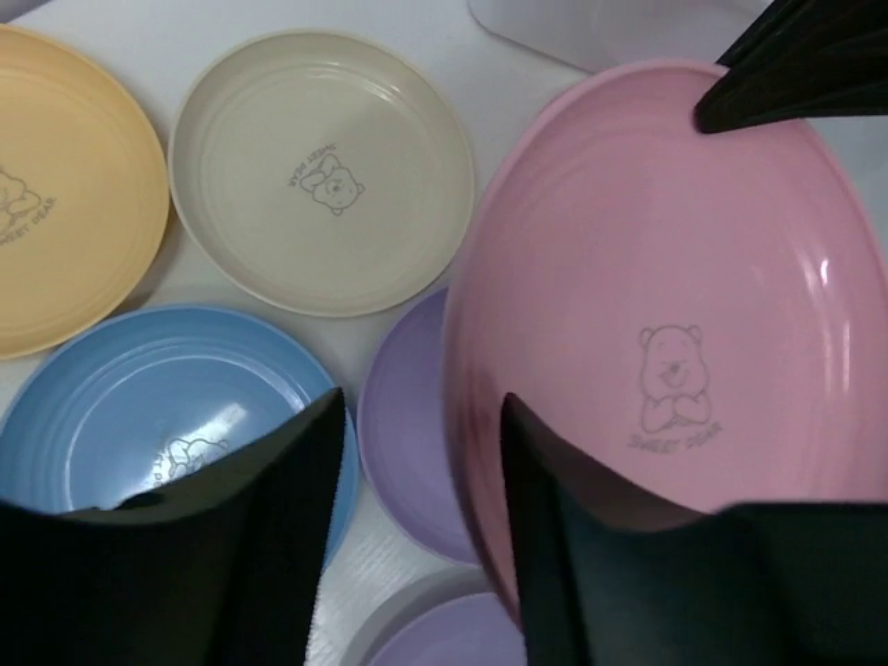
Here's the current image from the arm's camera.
- Answer farther or closer: relative to the camera, which way must the pink plate seen at (670, 285) move to reach the beige plate seen at (322, 174)?
- Farther.
- Would shifting the yellow plate seen at (85, 190) to the right be the way to align it with the stationary gripper? (yes/no)
- Yes.
- If the robot picked up the beige plate seen at (322, 174) and carried it over to the blue plate seen at (161, 389), would it move up or down in the image?
- Down.
- In the frame, is the blue plate seen at (161, 389) left or right of the gripper jaws?
- Left.
- gripper right or left of the pink plate seen at (670, 285)?
- Left.
- in the photo, which way should the gripper shift sideways to get out of the way of the purple plate seen at (403, 443)?
- Right.
- Tell me: does a rightward step of the gripper take it away from the beige plate seen at (322, 174)? (yes/no)
- Yes.
